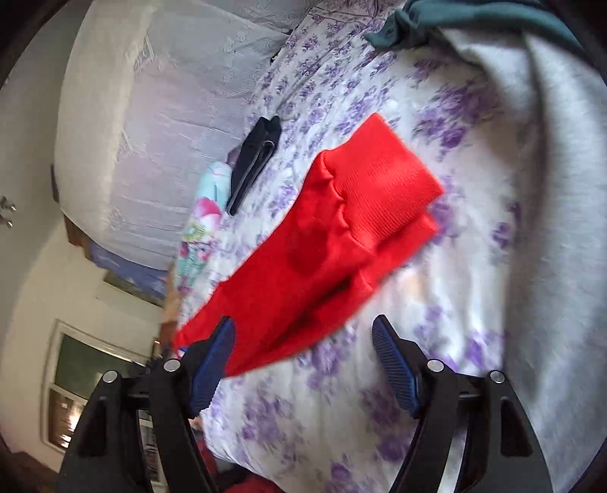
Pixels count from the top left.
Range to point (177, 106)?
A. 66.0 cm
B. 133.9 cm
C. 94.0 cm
A. 66.0 cm
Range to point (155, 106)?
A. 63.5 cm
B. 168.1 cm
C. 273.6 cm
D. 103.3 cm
A. 63.5 cm
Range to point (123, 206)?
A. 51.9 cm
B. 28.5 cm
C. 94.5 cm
C. 94.5 cm
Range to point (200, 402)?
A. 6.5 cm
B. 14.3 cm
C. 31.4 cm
A. 6.5 cm
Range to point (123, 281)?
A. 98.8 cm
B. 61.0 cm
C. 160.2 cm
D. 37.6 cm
C. 160.2 cm
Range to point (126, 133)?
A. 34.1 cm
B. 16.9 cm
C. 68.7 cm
C. 68.7 cm
